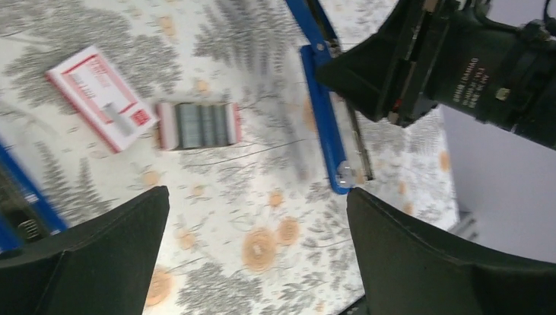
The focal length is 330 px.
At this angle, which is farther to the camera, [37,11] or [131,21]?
[131,21]

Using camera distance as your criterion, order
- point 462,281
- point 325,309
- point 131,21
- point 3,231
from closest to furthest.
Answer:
point 462,281 < point 3,231 < point 131,21 < point 325,309

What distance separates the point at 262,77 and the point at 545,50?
0.743ft

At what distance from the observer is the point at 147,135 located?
0.825 ft

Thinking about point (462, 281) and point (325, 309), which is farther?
point (325, 309)

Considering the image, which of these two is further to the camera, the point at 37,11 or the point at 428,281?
the point at 37,11

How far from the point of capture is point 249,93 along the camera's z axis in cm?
32.5

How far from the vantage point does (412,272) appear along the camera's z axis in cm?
8.8

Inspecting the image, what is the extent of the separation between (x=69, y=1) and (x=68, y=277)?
0.227 meters

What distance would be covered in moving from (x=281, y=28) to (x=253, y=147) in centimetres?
14.5

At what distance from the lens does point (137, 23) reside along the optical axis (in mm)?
253

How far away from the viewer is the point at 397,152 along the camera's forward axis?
515 millimetres

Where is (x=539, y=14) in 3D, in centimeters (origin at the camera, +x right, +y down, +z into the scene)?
(44.5, -24.4, 56.8)

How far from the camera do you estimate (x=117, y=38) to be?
9.53 inches

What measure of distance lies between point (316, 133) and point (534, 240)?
54.0 centimetres

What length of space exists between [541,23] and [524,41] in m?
0.018

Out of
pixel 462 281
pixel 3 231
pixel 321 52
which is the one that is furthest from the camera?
pixel 321 52

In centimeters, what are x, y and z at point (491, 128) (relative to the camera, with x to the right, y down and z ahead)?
(41.8, -5.6, 65.2)

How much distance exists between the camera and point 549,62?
183 mm

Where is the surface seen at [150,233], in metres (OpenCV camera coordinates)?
(-0.049, 0.030, 0.124)

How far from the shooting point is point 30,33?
204mm

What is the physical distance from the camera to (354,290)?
0.410 meters

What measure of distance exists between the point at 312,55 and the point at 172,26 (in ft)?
0.414
